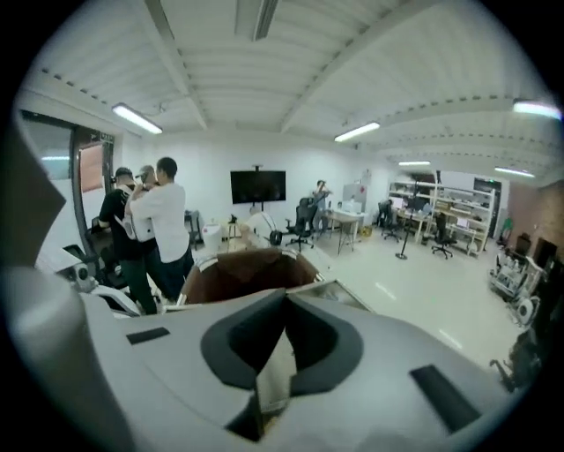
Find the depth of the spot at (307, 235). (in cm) Close to 276.5 cm.
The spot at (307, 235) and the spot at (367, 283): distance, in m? The distance is about 1.457 m.
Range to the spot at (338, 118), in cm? Depth: 222.4 cm.
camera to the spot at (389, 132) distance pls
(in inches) It's about 88.8 in away.
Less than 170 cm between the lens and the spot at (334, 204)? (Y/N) N.
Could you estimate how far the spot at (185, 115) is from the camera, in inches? Its depth is about 71.7 in.
